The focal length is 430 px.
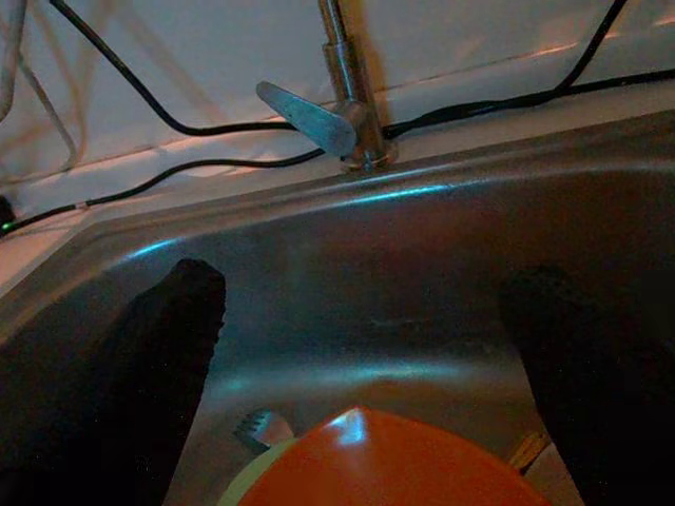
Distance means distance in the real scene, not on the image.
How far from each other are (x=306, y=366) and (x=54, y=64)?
1.160 ft

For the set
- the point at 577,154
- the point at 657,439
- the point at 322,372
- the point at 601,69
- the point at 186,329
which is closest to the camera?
the point at 657,439

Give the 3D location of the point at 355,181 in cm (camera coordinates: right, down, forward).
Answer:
(1.3, -4.8, 30.7)

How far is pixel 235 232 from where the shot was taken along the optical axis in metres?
0.32

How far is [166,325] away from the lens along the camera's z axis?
7.4cm

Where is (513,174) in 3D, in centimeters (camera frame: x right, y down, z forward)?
(11.0, -4.6, 26.2)

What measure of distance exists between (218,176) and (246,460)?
0.25m

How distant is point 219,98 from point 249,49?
0.05 meters

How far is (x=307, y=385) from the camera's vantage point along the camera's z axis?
0.38 meters

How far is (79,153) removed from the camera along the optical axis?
0.43 meters

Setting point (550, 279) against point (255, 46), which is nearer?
point (550, 279)

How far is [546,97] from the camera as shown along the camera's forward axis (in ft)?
1.03

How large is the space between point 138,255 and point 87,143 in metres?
0.17

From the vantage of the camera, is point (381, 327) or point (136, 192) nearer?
point (381, 327)

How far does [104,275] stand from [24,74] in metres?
0.22

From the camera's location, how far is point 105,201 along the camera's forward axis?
425 mm

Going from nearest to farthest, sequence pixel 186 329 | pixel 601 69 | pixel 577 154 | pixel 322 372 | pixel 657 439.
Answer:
pixel 657 439, pixel 186 329, pixel 577 154, pixel 601 69, pixel 322 372

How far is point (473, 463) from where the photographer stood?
23.9cm

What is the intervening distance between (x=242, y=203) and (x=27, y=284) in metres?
0.18

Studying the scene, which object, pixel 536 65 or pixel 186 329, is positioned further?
pixel 536 65

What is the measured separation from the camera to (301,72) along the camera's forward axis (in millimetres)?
342

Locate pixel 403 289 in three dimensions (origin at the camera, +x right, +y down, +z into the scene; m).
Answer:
(0.051, 0.032, 0.322)

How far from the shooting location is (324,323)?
0.35 metres
